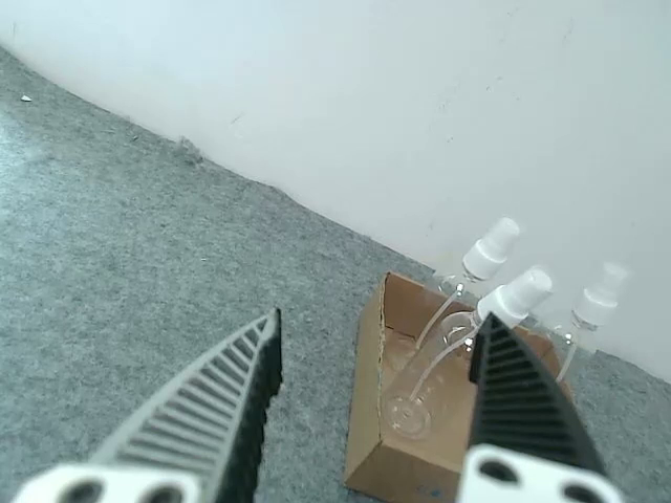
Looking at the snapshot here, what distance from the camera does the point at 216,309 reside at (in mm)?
349

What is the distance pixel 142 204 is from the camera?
407mm

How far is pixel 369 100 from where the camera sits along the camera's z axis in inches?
17.46

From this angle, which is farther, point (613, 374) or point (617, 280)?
point (613, 374)

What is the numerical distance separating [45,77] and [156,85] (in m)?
0.128

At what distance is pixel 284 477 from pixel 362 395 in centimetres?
7.1

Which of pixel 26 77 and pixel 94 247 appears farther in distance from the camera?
pixel 26 77

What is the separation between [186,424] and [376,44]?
1.313ft

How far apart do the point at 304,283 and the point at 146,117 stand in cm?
25.5

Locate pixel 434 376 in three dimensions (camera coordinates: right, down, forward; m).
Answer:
(0.081, 0.099, 0.384)

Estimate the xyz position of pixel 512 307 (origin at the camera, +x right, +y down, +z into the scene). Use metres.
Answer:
(0.096, 0.029, 0.258)

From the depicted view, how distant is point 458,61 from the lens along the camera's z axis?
1.352 ft

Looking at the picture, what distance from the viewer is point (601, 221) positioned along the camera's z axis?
45.9 cm

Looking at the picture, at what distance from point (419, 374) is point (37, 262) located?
0.880 feet

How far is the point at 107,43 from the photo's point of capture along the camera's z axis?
46.5 cm

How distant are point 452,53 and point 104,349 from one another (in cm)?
35.6

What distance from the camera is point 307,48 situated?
16.95 inches

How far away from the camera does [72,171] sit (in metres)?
0.405

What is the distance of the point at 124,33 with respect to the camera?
1.497 ft

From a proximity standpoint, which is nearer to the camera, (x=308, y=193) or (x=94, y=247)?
(x=94, y=247)

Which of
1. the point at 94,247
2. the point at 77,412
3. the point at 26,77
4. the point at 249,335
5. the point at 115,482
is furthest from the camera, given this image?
the point at 26,77

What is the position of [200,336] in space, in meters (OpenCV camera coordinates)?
(-0.092, 0.057, 0.325)

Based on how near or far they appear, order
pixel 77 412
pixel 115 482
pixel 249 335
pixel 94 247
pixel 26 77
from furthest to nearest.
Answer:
pixel 26 77 → pixel 94 247 → pixel 77 412 → pixel 249 335 → pixel 115 482
